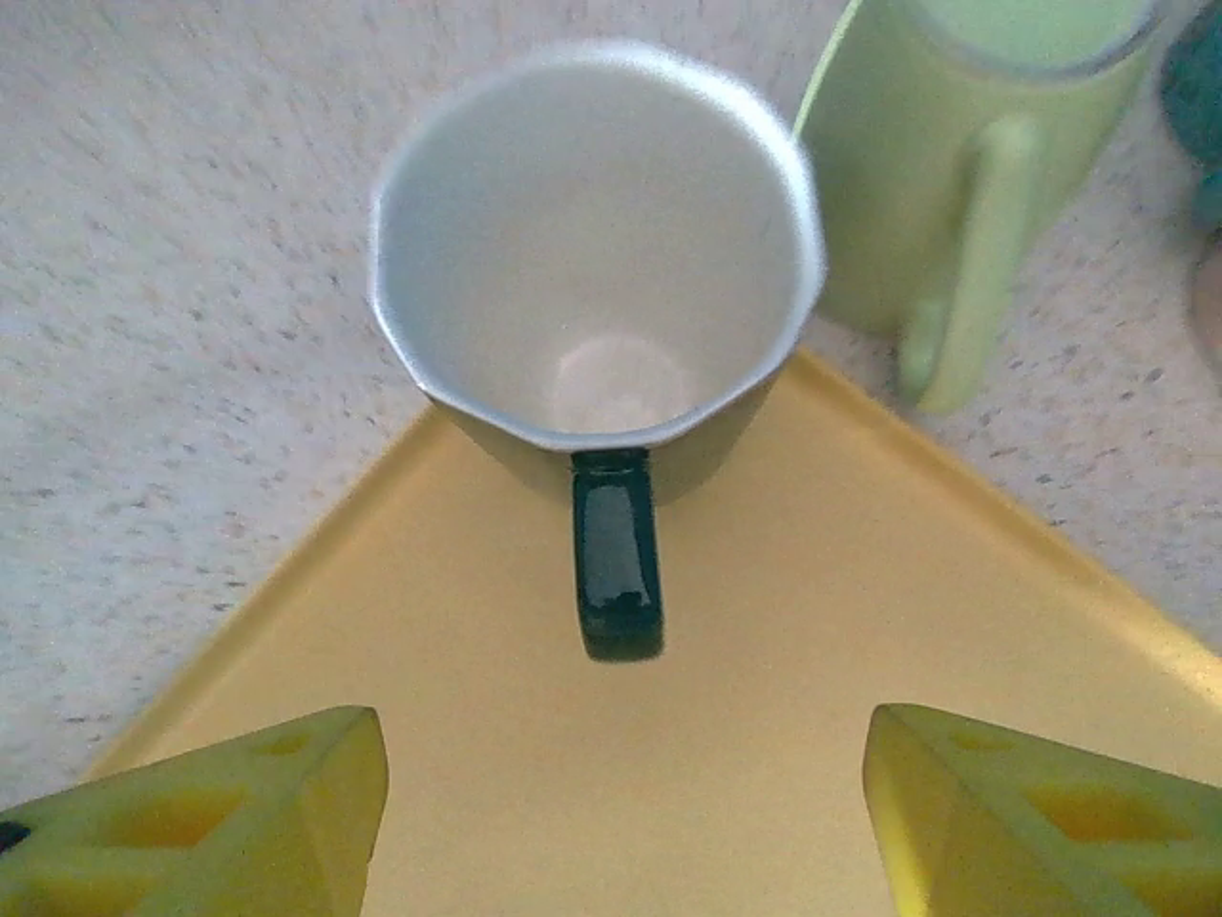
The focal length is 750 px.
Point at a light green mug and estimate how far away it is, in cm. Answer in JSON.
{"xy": [957, 119], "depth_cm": 16.3}
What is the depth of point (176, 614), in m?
0.241
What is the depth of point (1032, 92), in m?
0.155
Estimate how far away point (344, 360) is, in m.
0.259
